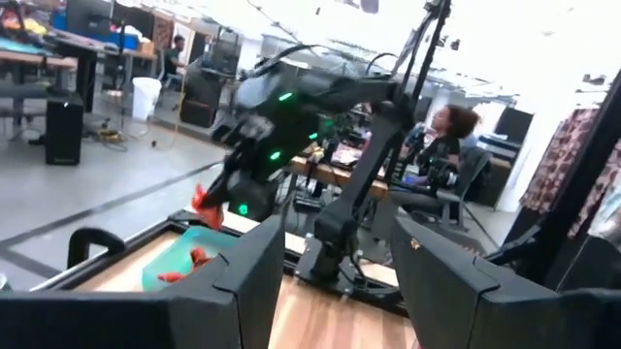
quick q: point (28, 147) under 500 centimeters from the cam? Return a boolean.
true
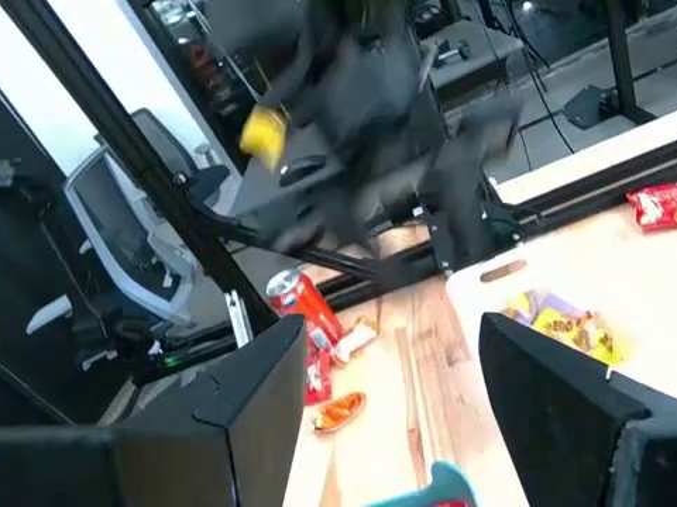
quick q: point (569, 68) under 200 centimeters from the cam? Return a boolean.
false
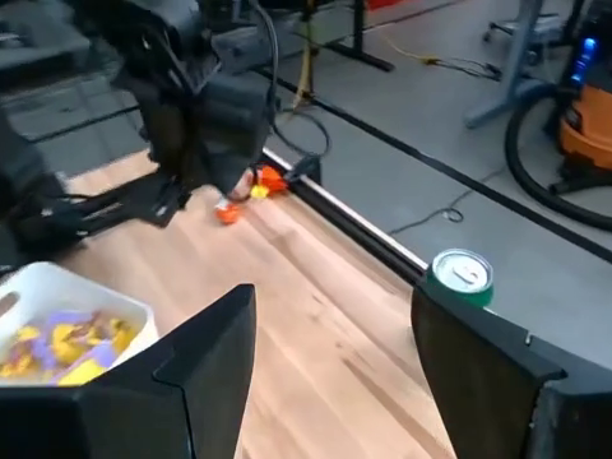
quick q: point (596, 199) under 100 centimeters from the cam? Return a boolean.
false
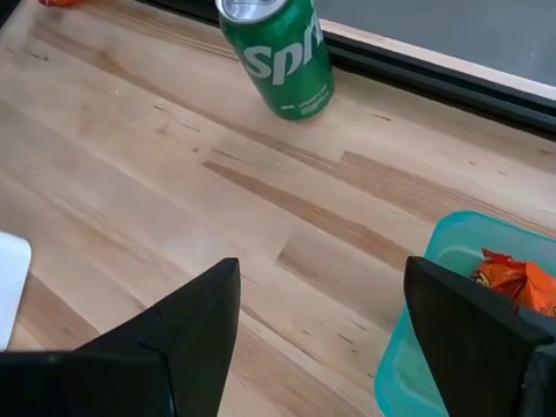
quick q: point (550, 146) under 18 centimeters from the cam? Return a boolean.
false
